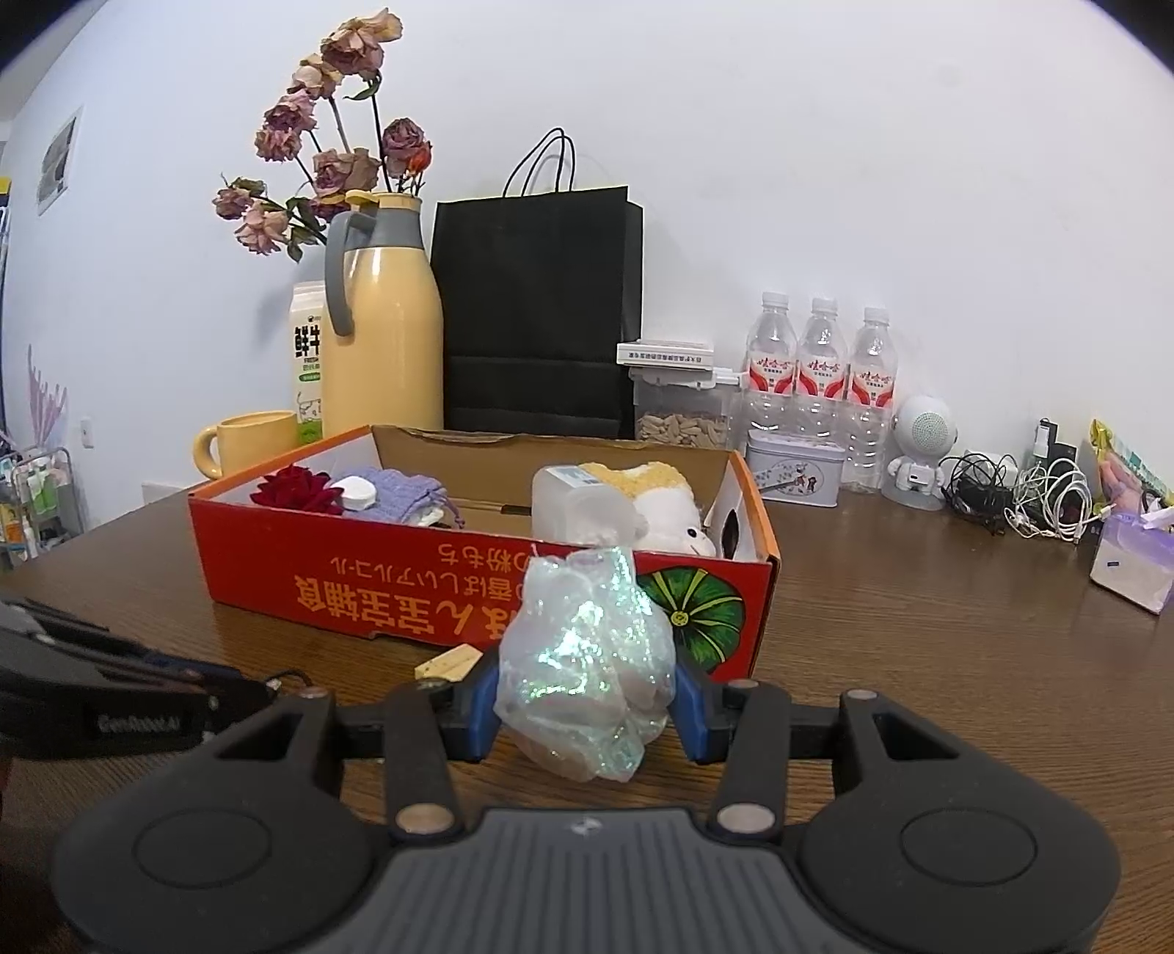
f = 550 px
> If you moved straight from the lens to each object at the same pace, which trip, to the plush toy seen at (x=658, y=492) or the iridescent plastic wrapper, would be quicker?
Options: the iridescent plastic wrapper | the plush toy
the iridescent plastic wrapper
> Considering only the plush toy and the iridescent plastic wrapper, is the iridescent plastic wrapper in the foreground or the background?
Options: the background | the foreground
the foreground
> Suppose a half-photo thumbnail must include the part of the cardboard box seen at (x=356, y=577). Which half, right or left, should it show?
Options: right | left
left
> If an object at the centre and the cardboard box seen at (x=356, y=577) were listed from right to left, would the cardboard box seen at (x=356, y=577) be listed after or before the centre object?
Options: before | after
after
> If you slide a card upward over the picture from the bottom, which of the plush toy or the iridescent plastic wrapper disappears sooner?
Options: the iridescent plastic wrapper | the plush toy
the iridescent plastic wrapper
